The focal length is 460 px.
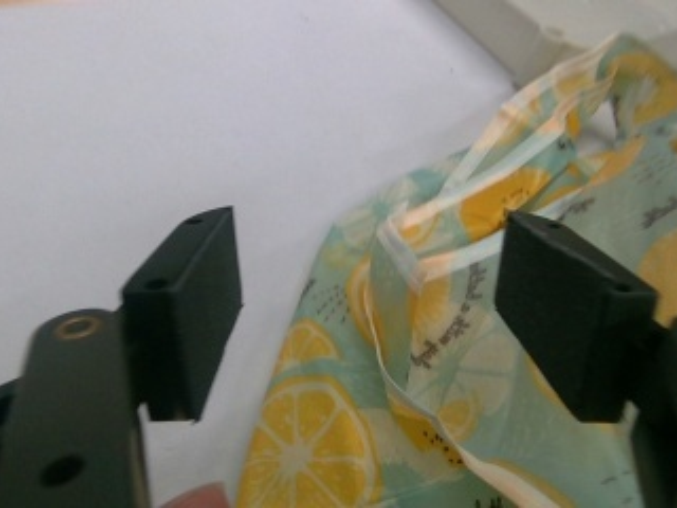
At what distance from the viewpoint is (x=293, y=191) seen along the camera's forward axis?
21.5 centimetres

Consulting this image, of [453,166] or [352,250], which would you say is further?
[453,166]

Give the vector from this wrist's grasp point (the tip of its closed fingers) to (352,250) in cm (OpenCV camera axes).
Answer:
(0.0, 0.3, 5.8)

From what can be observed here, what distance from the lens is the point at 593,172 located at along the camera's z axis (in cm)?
19.4

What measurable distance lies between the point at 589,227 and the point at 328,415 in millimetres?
116

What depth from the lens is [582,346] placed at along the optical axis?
79 millimetres

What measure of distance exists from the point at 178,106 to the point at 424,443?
0.642 ft

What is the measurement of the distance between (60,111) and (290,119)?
0.110 meters

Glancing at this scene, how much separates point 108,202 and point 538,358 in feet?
0.577

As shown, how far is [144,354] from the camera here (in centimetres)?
7.6

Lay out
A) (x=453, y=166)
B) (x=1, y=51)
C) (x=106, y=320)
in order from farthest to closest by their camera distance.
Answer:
1. (x=1, y=51)
2. (x=453, y=166)
3. (x=106, y=320)

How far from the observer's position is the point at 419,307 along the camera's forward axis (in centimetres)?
14.7

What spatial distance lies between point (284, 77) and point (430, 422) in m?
0.208

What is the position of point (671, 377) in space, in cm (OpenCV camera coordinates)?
(4.7, 1.8, 6.5)

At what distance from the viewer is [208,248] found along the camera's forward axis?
89 millimetres

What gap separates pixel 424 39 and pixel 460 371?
0.846 ft

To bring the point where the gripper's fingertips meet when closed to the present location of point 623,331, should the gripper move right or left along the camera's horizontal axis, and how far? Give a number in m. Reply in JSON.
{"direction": "right", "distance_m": 0.042}

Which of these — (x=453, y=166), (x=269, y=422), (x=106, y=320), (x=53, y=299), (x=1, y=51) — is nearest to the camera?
(x=106, y=320)

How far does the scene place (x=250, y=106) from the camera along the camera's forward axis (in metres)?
0.243

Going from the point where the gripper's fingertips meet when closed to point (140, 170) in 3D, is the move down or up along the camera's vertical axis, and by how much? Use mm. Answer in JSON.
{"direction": "up", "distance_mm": 33}

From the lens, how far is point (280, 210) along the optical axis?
0.208 m

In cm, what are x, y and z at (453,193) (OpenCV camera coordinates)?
(4.4, -2.3, 17.7)

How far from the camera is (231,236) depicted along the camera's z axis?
0.105 metres

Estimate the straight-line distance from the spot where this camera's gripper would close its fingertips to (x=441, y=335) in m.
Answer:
0.054

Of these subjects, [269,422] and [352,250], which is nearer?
[269,422]

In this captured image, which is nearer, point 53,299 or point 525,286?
point 525,286

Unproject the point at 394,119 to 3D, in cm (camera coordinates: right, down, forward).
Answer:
(3.2, -7.6, 26.0)
